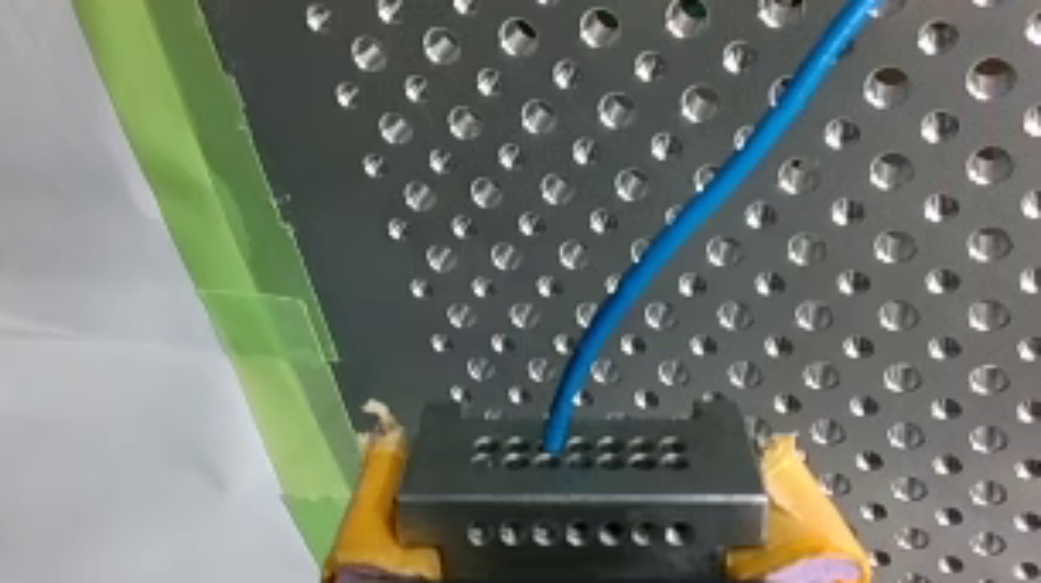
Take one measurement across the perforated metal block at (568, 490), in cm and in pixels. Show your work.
Real size ≈ 3.8 cm
Endpoints: (401, 490), (762, 490)
Size in pixels = 762 - 401 = 361 px
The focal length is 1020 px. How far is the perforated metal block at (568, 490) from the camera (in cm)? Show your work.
Depth = focal length * real size / size in pixels = 1020 * 3.8 / 361 = 10.7 cm
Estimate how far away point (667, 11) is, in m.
0.22
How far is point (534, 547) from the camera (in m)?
0.11
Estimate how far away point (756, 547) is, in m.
0.11
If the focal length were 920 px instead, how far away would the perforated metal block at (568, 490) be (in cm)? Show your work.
Depth = focal length * real size / size in pixels = 920 * 3.8 / 361 = 9.7 cm
